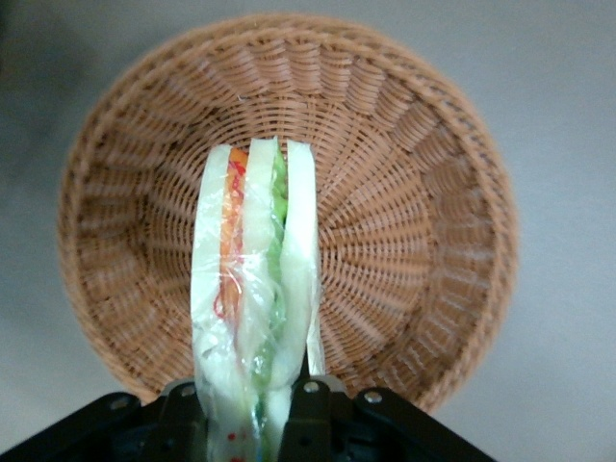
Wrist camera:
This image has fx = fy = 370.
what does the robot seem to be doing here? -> moving a wrapped sandwich into or out of a basket
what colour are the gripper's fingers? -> black
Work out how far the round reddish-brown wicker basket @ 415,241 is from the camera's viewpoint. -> 27.2 cm
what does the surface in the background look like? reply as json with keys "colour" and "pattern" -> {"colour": "light grey", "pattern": "plain"}
